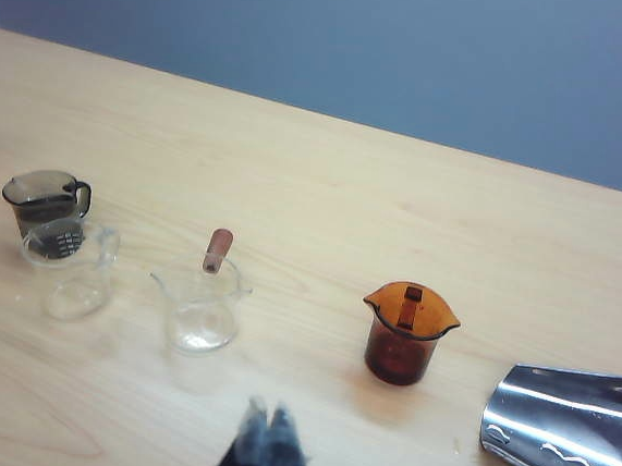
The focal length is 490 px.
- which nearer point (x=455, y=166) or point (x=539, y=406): point (x=539, y=406)
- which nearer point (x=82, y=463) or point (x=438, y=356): point (x=82, y=463)
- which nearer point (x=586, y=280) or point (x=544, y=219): point (x=586, y=280)
